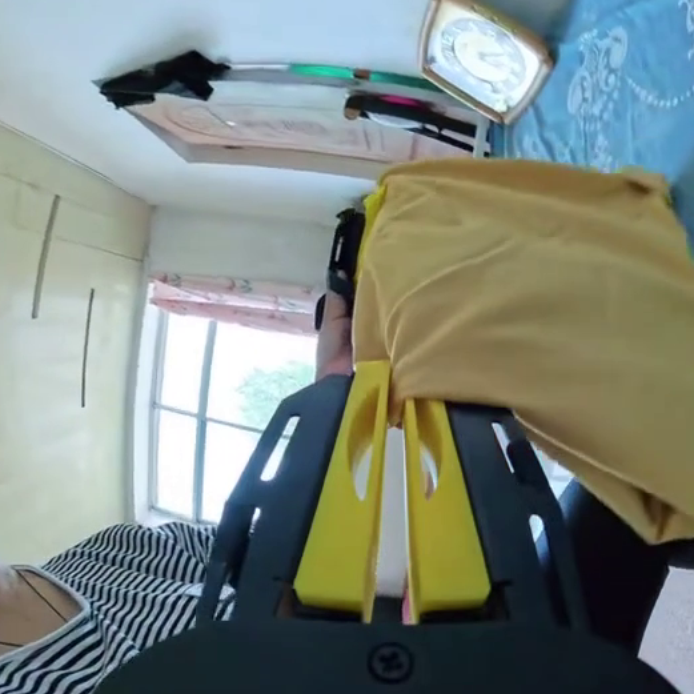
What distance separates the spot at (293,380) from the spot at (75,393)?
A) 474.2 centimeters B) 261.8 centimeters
B
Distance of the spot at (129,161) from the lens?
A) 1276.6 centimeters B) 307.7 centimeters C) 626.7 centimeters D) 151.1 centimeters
B
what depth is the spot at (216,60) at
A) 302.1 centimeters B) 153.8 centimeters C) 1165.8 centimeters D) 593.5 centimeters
B
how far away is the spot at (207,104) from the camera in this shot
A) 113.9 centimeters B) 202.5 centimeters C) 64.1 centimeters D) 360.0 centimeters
B
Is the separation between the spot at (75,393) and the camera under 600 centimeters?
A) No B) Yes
B
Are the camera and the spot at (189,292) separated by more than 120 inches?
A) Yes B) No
A
